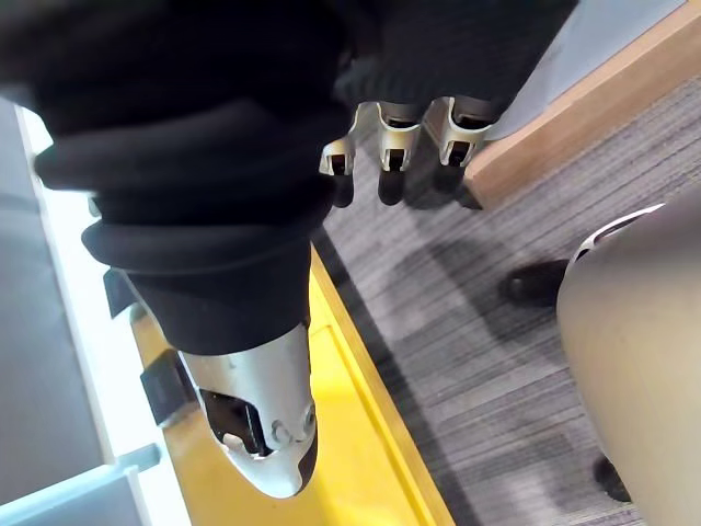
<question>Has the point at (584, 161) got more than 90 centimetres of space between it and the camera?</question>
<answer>no</answer>
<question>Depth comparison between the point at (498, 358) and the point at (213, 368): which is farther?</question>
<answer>the point at (498, 358)</answer>
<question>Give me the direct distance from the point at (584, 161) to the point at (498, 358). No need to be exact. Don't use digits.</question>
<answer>thirty-four centimetres</answer>
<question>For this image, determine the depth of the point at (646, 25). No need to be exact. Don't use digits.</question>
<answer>thirty-three centimetres</answer>
